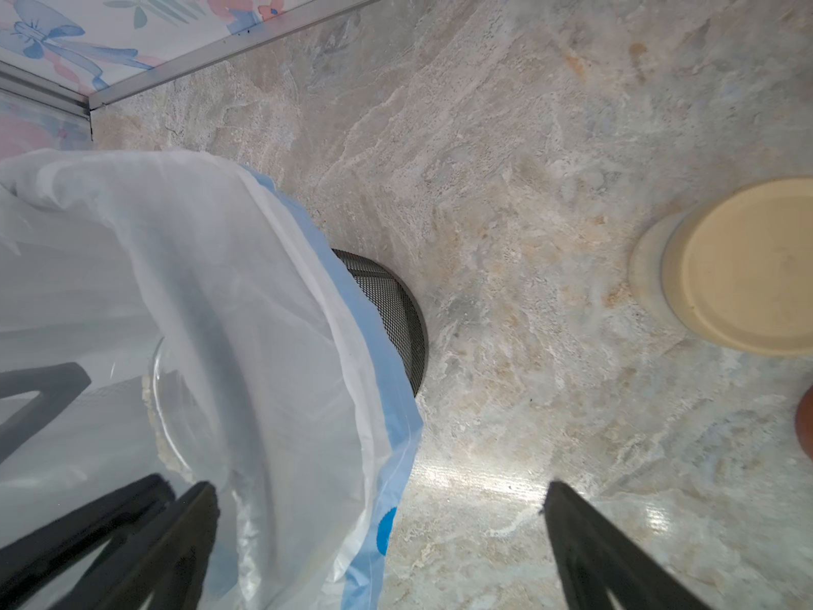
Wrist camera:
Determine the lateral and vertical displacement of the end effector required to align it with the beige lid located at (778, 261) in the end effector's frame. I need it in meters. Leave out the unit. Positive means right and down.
[0.192, -0.031]
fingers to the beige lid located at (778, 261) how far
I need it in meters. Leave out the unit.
0.218
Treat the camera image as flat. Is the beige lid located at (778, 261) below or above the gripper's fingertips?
above
